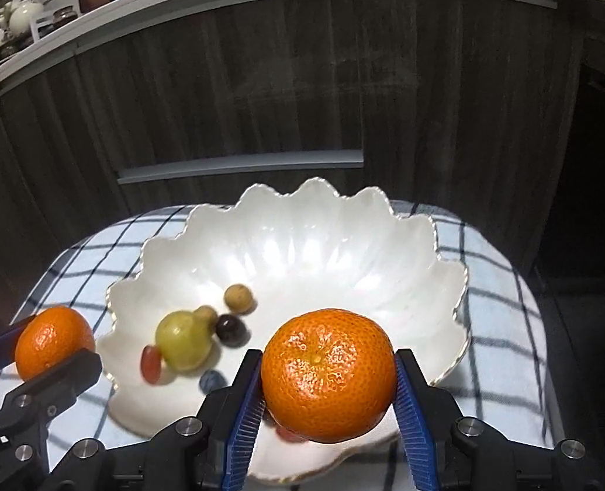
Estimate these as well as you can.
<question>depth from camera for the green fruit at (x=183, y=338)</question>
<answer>25.8 cm</answer>
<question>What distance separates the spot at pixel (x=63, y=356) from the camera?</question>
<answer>13.1 cm</answer>
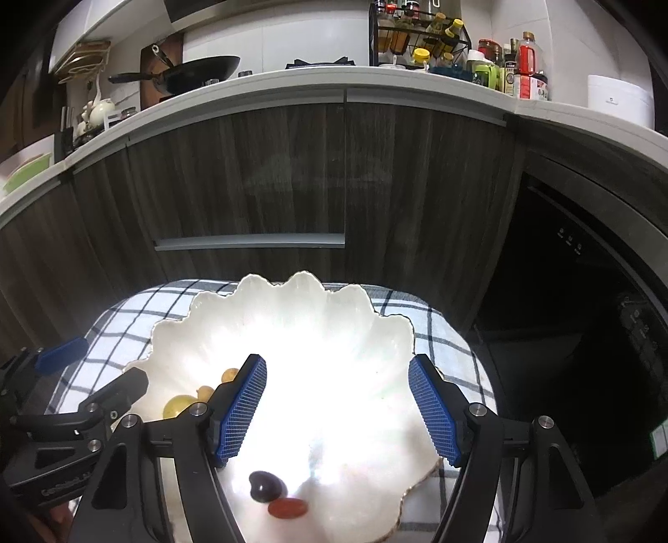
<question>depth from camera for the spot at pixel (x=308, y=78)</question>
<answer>36.5 cm</answer>
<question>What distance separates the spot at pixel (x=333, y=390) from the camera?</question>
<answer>24.4 cm</answer>
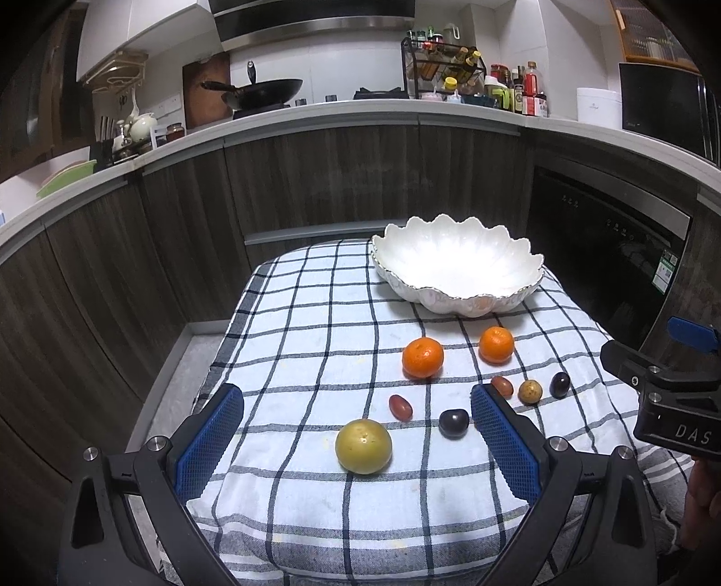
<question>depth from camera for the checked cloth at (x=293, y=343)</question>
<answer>35.4 cm</answer>
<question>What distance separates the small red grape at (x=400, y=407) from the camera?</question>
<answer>25.1 cm</answer>
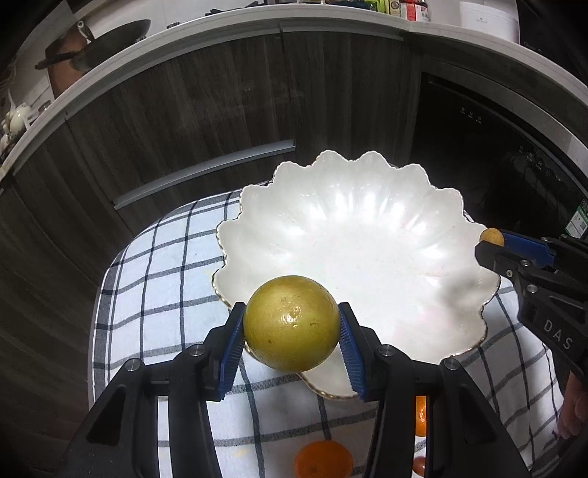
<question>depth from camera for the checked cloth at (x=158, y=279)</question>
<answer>26.3 cm</answer>
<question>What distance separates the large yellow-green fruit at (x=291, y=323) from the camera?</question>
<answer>8.4 cm</answer>
